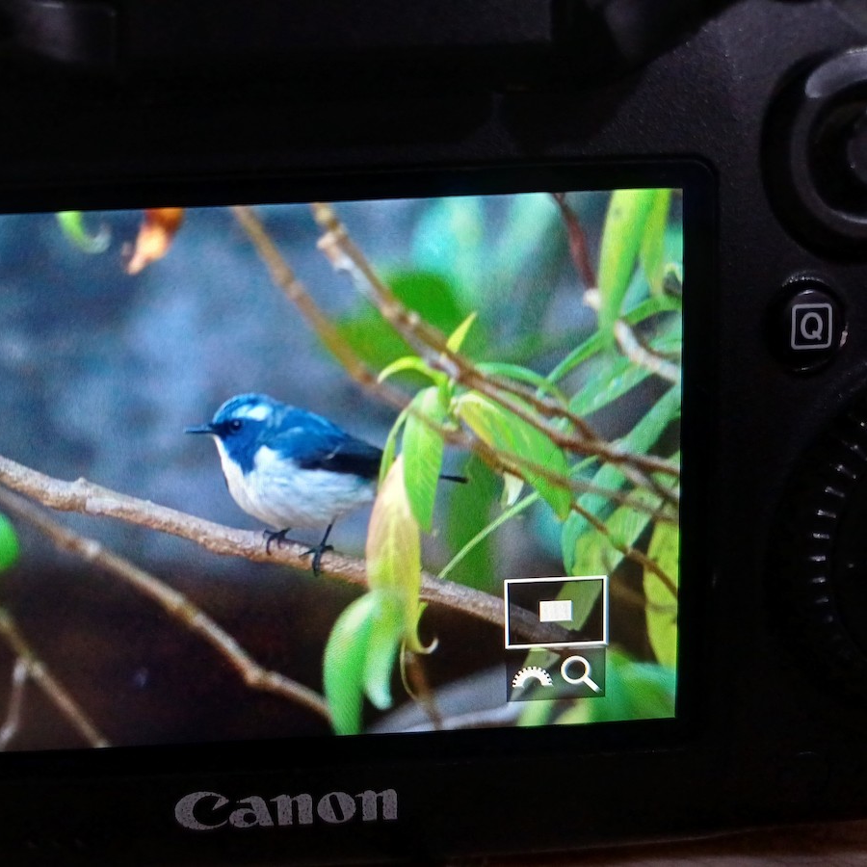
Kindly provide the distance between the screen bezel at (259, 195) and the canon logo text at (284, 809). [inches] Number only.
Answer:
2.0
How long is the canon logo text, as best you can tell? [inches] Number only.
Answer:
0.7
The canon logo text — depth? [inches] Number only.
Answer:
5.0
